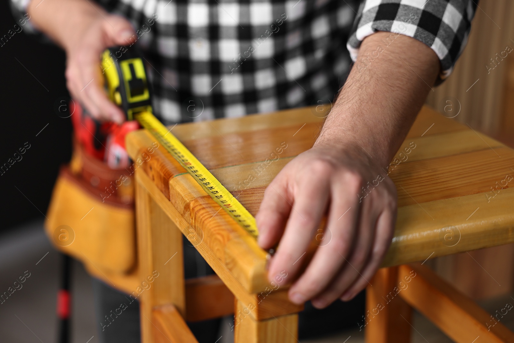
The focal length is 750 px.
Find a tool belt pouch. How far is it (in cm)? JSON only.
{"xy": [93, 214], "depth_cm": 110.9}
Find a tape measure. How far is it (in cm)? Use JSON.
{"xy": [141, 111], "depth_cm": 87.8}
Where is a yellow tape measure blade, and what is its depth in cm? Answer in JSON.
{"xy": [199, 172], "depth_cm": 69.3}
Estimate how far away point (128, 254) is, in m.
1.072
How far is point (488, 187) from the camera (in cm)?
66.9
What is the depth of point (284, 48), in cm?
104.9
